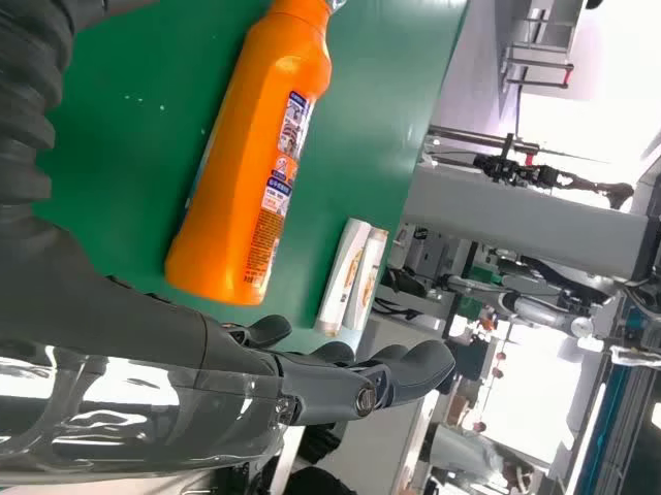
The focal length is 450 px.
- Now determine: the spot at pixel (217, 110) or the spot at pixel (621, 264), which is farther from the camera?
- Out of the spot at pixel (217, 110) and the spot at pixel (621, 264), the one further from the camera is the spot at pixel (621, 264).
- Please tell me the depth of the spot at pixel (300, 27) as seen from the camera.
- From the viewpoint of this photo, the spot at pixel (300, 27) is 369mm away.
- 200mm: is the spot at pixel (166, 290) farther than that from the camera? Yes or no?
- yes
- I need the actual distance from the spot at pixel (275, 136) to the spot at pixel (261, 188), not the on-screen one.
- The real-world distance between the spot at pixel (275, 136) and the spot at pixel (261, 188) is approximately 44mm.
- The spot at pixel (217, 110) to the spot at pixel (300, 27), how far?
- From the spot at pixel (217, 110) to the spot at pixel (300, 27) it is 98mm.
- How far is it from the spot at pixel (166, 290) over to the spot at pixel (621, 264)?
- The segment joining the spot at pixel (166, 290) and the spot at pixel (621, 264) has a length of 1534mm.
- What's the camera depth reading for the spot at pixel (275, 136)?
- The camera is separated from the spot at pixel (275, 136) by 370mm.
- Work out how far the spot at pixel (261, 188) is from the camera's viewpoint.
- The camera is separated from the spot at pixel (261, 188) by 369mm.
